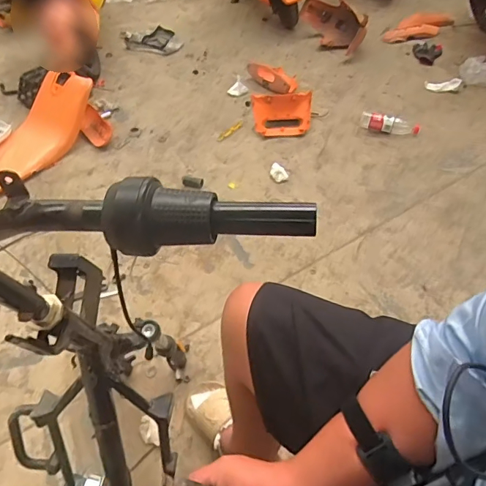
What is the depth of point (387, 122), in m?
1.717
